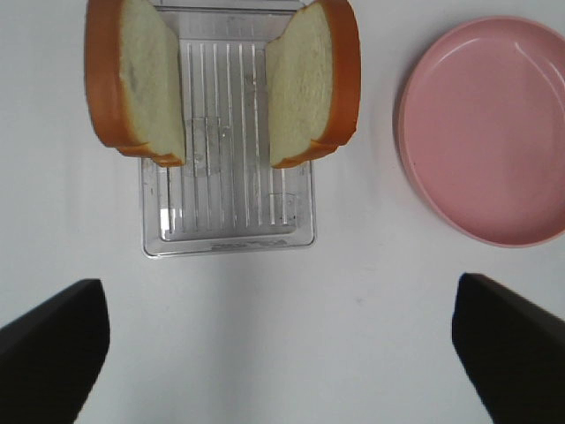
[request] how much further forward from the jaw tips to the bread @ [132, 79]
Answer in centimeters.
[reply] Around 16 centimeters to go.
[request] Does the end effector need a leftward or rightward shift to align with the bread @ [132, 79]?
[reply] Left.
